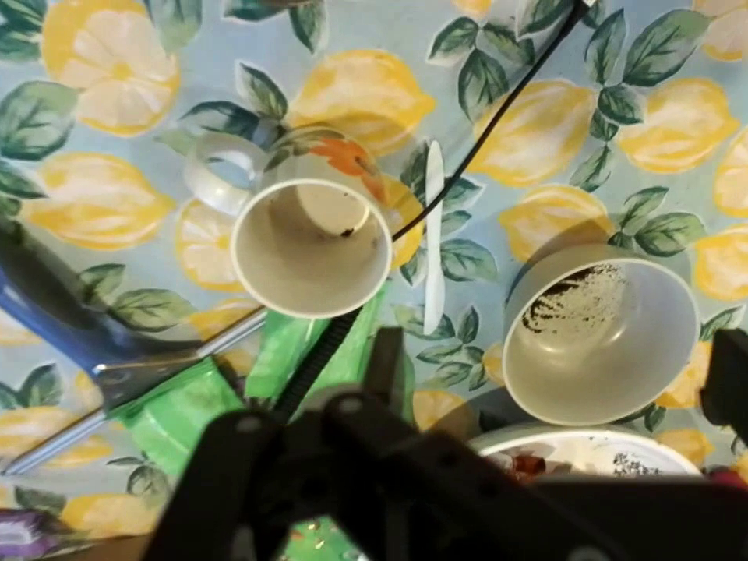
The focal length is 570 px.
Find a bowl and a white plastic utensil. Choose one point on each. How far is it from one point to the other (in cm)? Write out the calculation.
Bowl: at (601, 306), depth ≈ 45.9 cm
White plastic utensil: at (435, 160), depth ≈ 38.8 cm
Difference across the image ≈ 16.6 cm
Depth difference = 45.9 - 38.8 = 7.1 cm
Straight-line distance = sqrt(difference across the image^2 + depth difference^2) = sqrt(16.6^2 + 7.1^2) = 18.1 cm
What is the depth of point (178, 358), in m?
0.42
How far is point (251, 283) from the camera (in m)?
0.30
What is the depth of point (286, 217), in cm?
38.2
